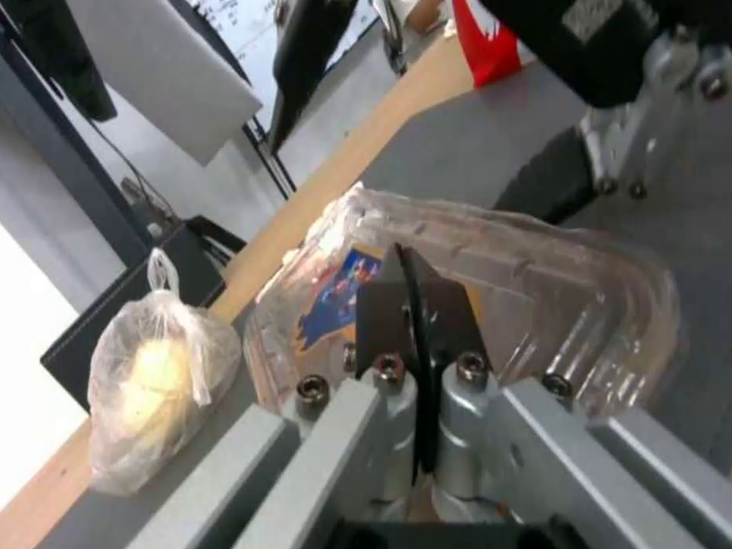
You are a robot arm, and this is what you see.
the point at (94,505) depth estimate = 311mm
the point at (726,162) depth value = 132mm
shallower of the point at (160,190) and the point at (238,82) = the point at (238,82)
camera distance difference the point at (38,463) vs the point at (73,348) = 130mm
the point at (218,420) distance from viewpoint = 262mm
